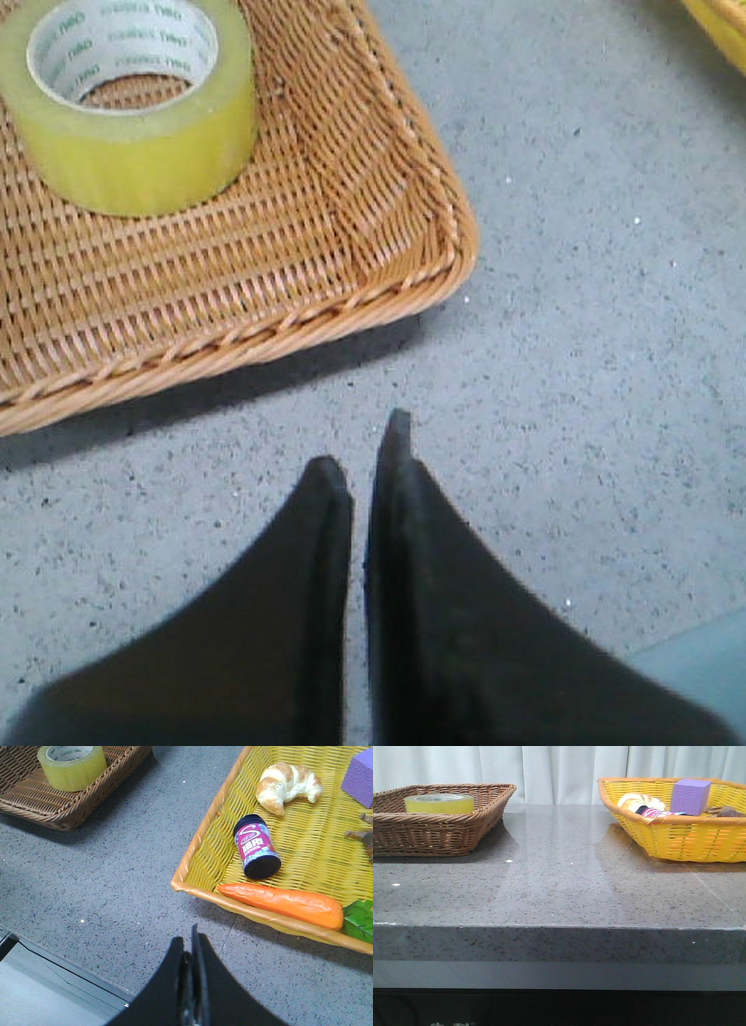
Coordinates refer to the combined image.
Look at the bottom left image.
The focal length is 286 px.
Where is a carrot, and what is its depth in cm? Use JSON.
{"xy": [283, 903], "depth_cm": 32.5}
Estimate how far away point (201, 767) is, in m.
0.568
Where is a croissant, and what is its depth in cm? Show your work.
Location: (286, 781)
Endpoints: (257, 798), (315, 774)
Size in the image = √((315 − 257)² + (798 − 774)²) = 63 px
Physical size ≈ 9.5 cm
Depth = focal length × physical size / size in the image = 286 × 9.5 / 63 = 43.1 cm
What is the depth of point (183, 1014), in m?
0.070
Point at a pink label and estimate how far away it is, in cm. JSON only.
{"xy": [256, 846], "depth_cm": 35.8}
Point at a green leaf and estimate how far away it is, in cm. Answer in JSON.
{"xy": [360, 919], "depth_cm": 30.5}
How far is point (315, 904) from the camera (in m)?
0.314
